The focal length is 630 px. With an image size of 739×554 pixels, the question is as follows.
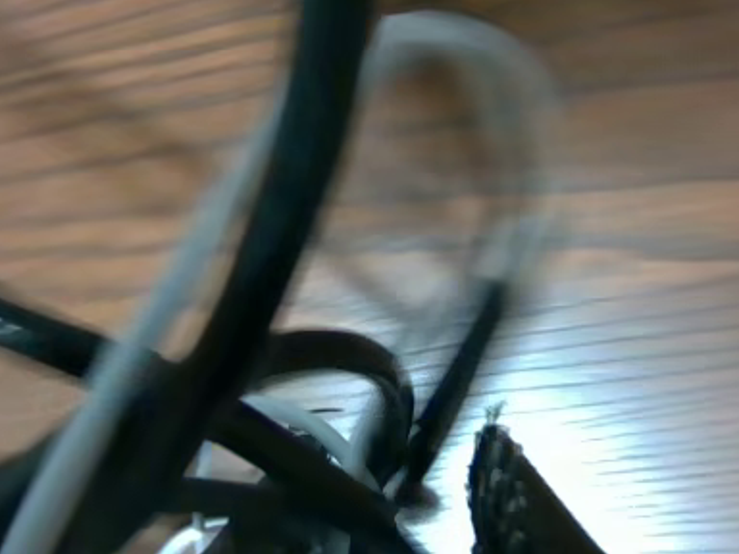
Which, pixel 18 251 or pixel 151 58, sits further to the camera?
pixel 18 251

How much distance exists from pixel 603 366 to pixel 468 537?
0.07 meters

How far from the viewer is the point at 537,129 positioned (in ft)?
0.53

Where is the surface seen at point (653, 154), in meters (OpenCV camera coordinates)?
(0.073, -0.031, 0.157)

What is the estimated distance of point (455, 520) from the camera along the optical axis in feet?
0.64

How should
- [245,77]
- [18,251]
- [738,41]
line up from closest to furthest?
[738,41] → [245,77] → [18,251]

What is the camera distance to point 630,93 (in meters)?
0.15

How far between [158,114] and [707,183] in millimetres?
152

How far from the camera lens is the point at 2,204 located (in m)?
0.20

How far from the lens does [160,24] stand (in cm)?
17.7

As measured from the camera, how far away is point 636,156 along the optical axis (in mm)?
158

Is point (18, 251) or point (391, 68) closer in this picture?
point (391, 68)

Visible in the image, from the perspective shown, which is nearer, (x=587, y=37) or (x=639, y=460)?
(x=587, y=37)

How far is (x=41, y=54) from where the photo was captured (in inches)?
7.36

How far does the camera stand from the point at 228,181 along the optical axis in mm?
183

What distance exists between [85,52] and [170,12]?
3.0 centimetres

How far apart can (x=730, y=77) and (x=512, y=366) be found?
0.305ft

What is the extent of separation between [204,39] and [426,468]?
0.14 m

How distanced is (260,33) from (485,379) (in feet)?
0.38

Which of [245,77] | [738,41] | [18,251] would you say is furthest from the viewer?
[18,251]

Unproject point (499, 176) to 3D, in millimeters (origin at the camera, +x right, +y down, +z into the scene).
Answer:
(35, -27, 166)

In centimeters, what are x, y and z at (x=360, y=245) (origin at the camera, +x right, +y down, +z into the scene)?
(-0.2, -0.9, 17.9)

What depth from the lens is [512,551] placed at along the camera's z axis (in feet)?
0.21
